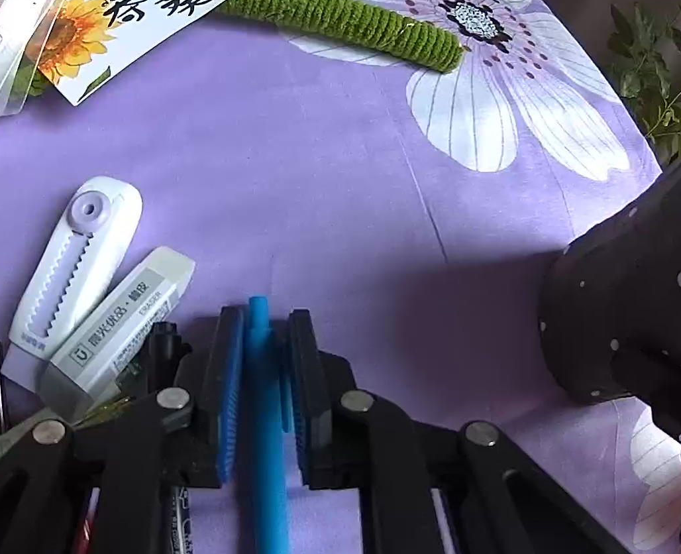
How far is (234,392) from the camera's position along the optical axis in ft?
0.297

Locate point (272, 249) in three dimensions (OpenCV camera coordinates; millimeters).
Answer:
(-23, -9, 138)

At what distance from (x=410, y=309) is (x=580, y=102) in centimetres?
19.3

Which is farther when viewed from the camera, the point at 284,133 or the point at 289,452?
the point at 284,133

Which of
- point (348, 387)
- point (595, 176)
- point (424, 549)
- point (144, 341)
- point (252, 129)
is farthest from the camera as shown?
point (595, 176)

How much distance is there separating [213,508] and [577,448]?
0.138 metres

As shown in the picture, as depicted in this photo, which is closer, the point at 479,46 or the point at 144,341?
the point at 144,341

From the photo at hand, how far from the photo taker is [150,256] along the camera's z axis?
0.121 m

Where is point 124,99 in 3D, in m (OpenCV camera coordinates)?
(-0.093, -0.076, 0.146)

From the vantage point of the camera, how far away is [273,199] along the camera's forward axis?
0.476 ft

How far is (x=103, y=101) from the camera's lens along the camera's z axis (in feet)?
0.472

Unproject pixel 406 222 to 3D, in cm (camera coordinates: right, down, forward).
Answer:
(2.5, -2.0, 15.3)

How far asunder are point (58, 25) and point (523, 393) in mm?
247

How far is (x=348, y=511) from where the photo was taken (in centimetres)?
11.5

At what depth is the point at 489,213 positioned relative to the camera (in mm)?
164

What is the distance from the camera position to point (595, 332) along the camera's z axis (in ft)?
0.381

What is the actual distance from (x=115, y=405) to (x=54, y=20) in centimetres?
15.4

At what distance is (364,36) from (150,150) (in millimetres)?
116

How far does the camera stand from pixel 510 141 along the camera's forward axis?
0.601 ft

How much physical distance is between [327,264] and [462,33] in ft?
0.586

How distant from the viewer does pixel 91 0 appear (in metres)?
0.128

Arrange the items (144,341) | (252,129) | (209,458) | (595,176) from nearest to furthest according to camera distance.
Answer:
(209,458)
(144,341)
(252,129)
(595,176)

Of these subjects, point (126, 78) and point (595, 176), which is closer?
point (126, 78)
